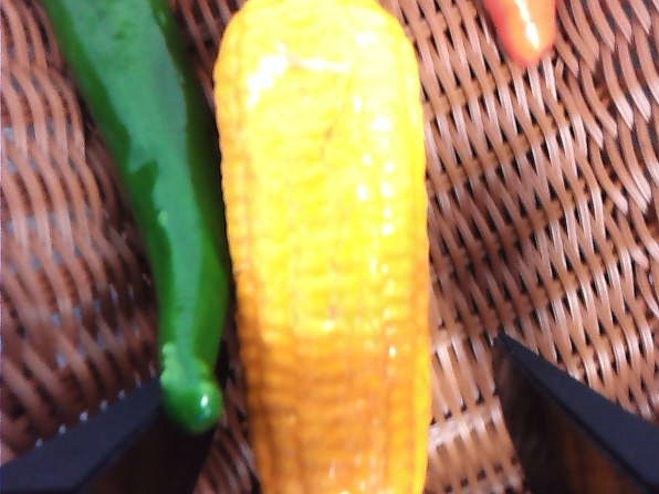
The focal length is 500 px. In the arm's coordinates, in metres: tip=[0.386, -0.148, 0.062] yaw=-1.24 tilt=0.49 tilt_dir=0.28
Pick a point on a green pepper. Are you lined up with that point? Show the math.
Green pepper: pixel (143, 175)
Going straight down, the gripper lands at: (366, 349)
Error right in the picture ~ -0.050 m
Error up in the picture ~ 0.042 m
Picture right, in the arm's axes = (cos(yaw), sin(yaw)) = (cos(-1.24), sin(-1.24)) = (0.325, -0.946)
Picture up, in the arm's axes = (-sin(yaw), cos(yaw)) = (0.946, 0.325)
Move = error right * picture right + error up * picture up = -0.050 * (0.325, -0.946) + 0.042 * (0.946, 0.325) = (0.023, 0.061) m
Goal = tip + move = (0.386, -0.148) + (0.023, 0.061) = (0.409, -0.087) m
Length of the move = sqrt(0.023**2 + 0.061**2) = 0.065 m
Lined up (within 0.02 m)? 0.065 >= 0.02, so no
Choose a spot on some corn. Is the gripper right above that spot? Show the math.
Corn: pixel (325, 240)
Going straight down, the gripper lands at: (366, 349)
Error right in the picture ~ -0.008 m
Error up in the picture ~ 0.025 m
Picture right, in the arm's axes = (cos(yaw), sin(yaw)) = (cos(-1.24), sin(-1.24)) = (0.325, -0.946)
Picture up, in the arm's axes = (-sin(yaw), cos(yaw)) = (0.946, 0.325)
Move = error right * picture right + error up * picture up = -0.008 * (0.325, -0.946) + 0.025 * (0.946, 0.325) = (0.021, 0.016) m
Goal = tip + move = (0.386, -0.148) + (0.021, 0.016) = (0.407, -0.132) m
Length of the move = sqrt(0.021**2 + 0.016**2) = 0.026 m
Lined up (within 0.02 m)? 0.026 >= 0.02, so no
